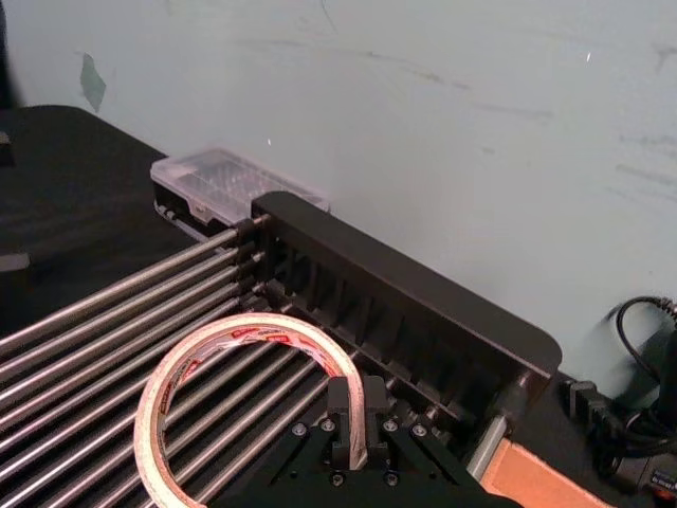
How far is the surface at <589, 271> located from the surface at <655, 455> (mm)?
111
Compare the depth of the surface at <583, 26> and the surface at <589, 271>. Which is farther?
surface at <589, 271>
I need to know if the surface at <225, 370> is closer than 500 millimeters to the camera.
yep
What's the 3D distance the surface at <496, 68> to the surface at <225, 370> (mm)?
256
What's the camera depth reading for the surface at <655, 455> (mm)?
226
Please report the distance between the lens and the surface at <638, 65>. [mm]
215
